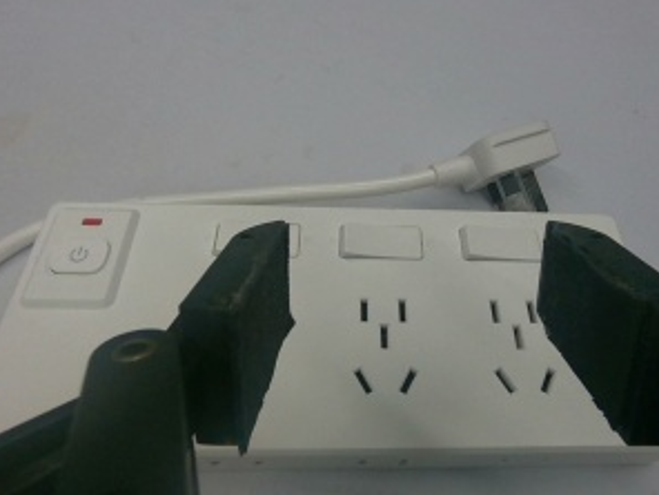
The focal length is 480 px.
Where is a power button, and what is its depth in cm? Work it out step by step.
Pixel: (79, 255)
Opposite edges: (50, 256), (107, 256)
Size in the image = 107 − 50 = 57 px
Physical size ≈ 2.0 cm
Distance from the camera = focal length × physical size / size in the image = 480 × 2.0 / 57 = 16.8 cm
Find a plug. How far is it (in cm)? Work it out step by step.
Pixel: (490, 168)
Opposite edges: (433, 167), (537, 167)
Size in the image = 537 − 433 = 104 px
Physical size ≈ 4.4 cm
Distance from the camera = focal length × physical size / size in the image = 480 × 4.4 / 104 = 20.3 cm
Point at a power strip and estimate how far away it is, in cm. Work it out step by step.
Pixel: (426, 380)
Opposite edges: (315, 464), (320, 208)
Size in the image = √((320 − 315)² + (464 − 208)²) = 256 px
Physical size ≈ 8.6 cm
Distance from the camera = focal length × physical size / size in the image = 480 × 8.6 / 256 = 16.1 cm
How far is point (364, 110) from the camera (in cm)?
24.9
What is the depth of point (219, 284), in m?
0.077
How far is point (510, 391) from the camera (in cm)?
14.9
